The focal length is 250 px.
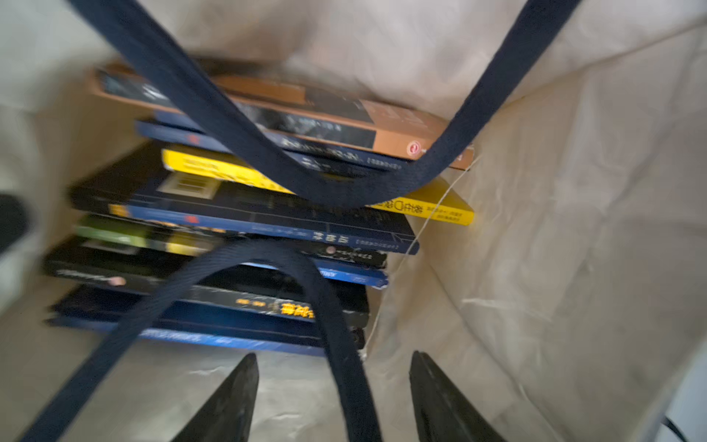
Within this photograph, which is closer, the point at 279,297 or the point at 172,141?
the point at 172,141

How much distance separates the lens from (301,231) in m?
0.150

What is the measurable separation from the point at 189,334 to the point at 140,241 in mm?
64

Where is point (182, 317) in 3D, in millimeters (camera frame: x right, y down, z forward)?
(-108, 60, 168)

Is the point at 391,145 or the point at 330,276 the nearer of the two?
the point at 391,145

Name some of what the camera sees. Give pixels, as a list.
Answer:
- navy strap (328, 306)

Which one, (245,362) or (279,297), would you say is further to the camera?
(279,297)

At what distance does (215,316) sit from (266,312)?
38 millimetres

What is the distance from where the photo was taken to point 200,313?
172 mm

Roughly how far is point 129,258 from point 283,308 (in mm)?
102

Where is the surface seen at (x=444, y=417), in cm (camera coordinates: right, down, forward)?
(2.9, 5.0, 6.9)

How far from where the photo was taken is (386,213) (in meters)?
0.174

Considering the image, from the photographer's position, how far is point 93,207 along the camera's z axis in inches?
5.43

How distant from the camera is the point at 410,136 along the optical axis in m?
0.137

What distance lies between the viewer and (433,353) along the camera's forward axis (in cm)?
20.7

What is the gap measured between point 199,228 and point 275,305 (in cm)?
6.6

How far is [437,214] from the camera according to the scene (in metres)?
0.165

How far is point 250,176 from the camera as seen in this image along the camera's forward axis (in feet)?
0.483
